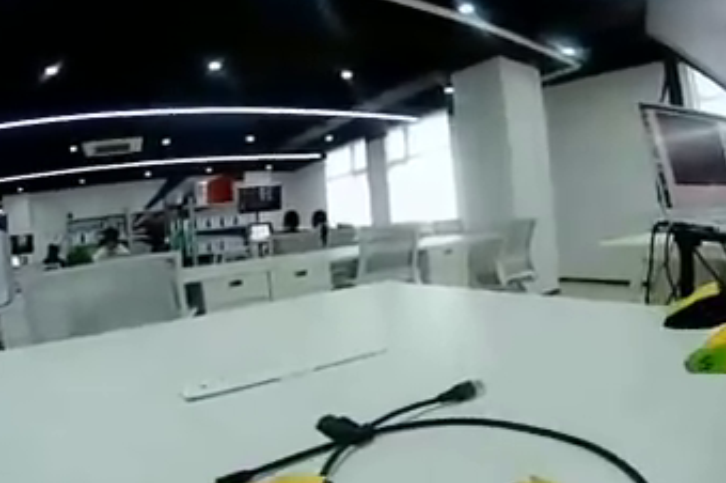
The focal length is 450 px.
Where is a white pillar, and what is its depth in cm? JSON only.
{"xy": [498, 127], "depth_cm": 477.8}
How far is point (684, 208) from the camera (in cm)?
80.2
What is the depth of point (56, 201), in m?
5.551
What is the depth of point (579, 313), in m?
0.802
